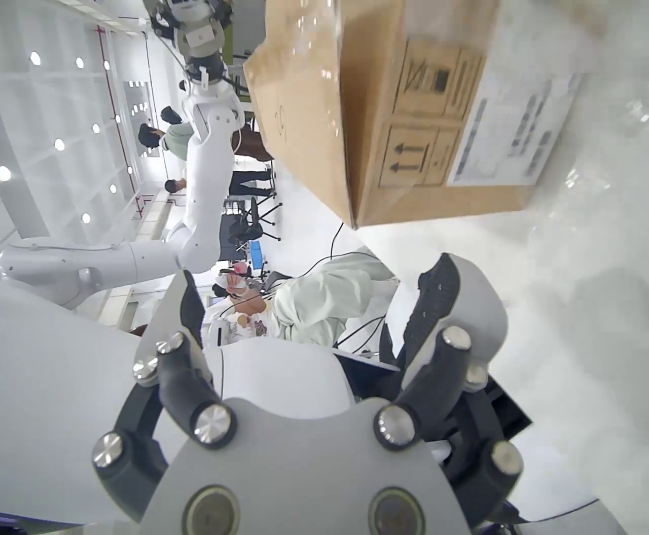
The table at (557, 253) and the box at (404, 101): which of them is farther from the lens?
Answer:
The table.
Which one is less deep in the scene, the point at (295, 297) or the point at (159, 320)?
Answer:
The point at (159, 320).
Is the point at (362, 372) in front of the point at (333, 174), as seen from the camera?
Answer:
No.
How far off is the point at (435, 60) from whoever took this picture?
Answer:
11.1 centimetres.
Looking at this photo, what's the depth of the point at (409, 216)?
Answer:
16.1 centimetres.
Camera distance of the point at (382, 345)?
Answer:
86.7 centimetres.
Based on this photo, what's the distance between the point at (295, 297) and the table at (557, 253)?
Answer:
77.0 centimetres.
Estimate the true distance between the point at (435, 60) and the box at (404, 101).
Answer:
2.4 centimetres.
